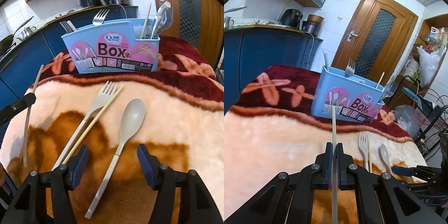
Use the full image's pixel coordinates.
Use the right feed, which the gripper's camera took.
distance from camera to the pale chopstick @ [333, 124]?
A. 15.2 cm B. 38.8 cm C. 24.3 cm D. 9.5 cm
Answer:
A
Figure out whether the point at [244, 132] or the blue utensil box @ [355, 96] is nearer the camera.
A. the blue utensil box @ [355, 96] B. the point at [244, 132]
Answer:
B
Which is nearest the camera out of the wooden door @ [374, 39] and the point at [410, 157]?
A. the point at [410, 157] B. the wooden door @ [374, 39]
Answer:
A
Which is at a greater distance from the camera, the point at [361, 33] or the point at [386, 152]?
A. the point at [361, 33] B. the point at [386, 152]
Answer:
A
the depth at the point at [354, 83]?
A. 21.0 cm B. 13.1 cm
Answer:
A
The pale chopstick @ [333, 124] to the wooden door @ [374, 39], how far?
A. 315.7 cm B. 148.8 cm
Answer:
B
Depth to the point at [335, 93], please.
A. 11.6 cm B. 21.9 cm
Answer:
B
